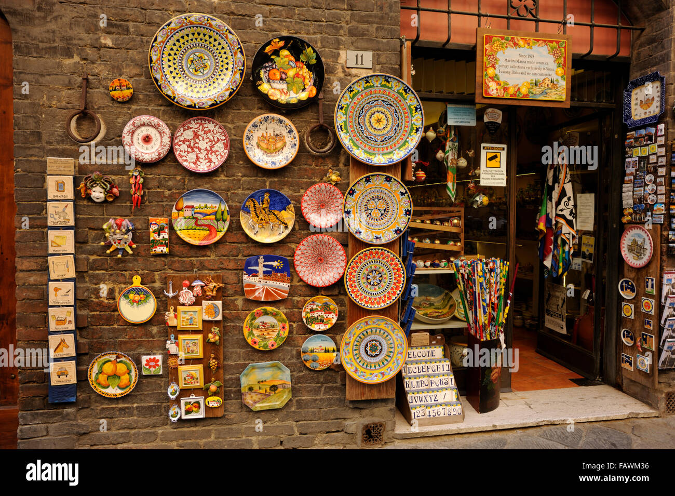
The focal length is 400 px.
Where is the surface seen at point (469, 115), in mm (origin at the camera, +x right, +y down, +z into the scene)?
(1184, -1186, 3545)

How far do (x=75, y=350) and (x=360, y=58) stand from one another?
288 cm

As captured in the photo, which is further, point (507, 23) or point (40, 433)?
point (507, 23)

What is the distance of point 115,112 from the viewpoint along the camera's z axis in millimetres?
2717

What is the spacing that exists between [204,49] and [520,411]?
3.78m

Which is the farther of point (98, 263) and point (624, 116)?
point (624, 116)

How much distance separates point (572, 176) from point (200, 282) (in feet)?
12.6

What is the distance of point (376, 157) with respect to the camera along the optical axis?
2.94m

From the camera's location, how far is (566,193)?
4.20 metres

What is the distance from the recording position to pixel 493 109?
3.62 metres

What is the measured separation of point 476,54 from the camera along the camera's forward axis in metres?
3.18

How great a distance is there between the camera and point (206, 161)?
2791 mm

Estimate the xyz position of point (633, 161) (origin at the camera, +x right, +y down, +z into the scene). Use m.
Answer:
(2.68, -0.78, 3.57)

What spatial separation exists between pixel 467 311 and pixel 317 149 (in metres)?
1.86

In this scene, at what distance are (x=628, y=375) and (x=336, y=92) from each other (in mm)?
3672

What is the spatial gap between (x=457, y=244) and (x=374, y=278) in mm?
1159

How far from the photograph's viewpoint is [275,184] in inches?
114

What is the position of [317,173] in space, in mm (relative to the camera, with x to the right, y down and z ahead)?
(-148, -550, 2932)

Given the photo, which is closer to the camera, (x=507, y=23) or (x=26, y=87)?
(x=26, y=87)

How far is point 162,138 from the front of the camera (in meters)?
2.74

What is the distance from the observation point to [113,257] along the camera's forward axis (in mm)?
2762
